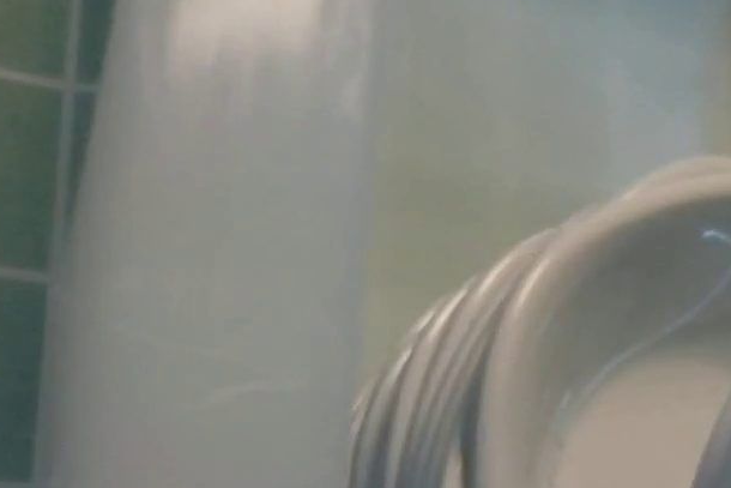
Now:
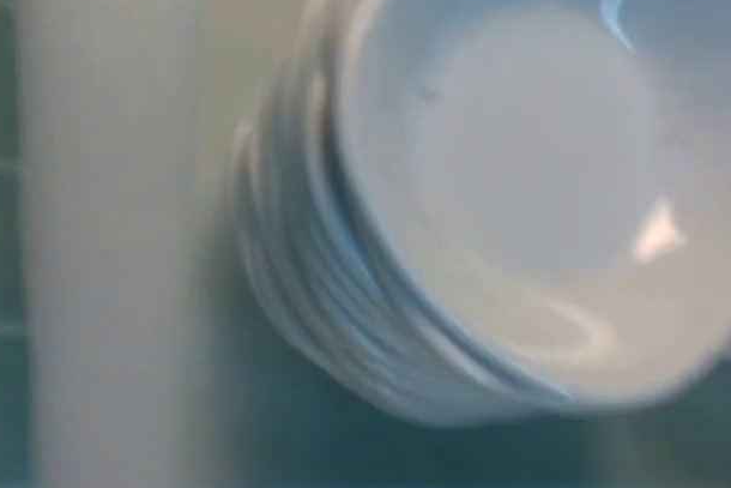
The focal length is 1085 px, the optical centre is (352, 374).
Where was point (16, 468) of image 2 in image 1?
out of view
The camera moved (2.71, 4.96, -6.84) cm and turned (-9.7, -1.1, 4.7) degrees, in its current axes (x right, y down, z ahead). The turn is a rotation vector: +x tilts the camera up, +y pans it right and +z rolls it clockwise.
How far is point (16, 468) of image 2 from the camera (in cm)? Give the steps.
Match in image 1: out of view, so can't triangulate
Depth ≈ 30.1 cm
